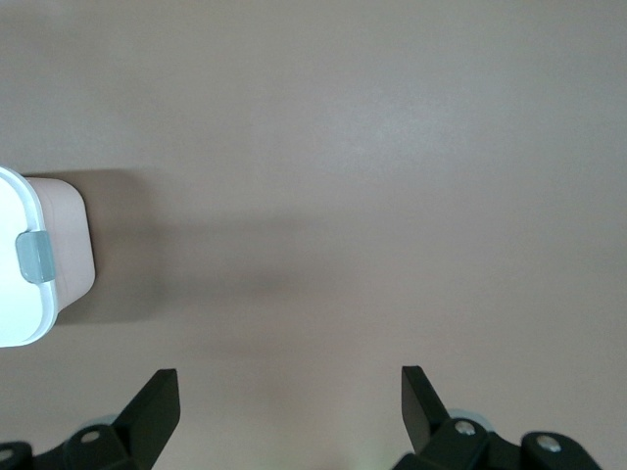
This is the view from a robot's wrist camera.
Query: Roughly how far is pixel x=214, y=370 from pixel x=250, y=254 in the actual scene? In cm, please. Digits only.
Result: 21.8
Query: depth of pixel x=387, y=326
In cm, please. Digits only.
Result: 62.8
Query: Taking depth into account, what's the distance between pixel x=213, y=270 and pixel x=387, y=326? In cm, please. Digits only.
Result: 30.2
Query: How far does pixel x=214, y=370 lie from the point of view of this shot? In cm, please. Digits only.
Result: 65.3
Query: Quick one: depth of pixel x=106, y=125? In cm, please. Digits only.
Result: 59.1
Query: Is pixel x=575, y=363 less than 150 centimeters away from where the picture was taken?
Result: yes
